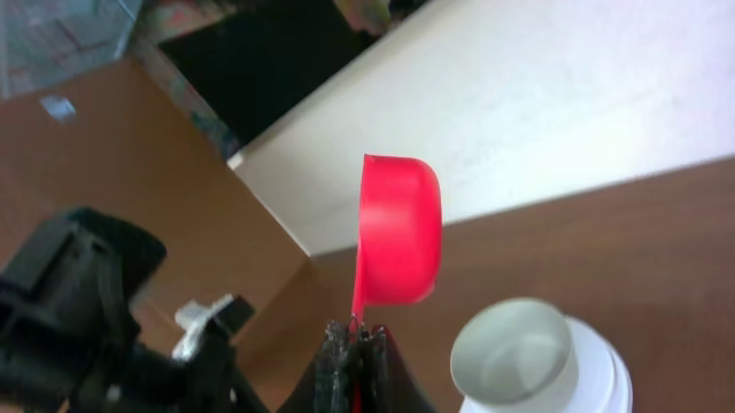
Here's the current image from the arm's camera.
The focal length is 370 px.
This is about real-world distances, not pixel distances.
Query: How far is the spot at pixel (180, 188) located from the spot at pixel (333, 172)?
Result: 41.9 centimeters
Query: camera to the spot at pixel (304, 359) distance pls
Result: 71.5 centimeters
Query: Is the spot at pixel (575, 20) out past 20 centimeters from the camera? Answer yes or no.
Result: yes
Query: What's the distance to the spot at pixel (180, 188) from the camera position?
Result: 98.2 centimeters
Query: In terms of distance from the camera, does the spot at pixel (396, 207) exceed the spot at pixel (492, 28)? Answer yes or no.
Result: no
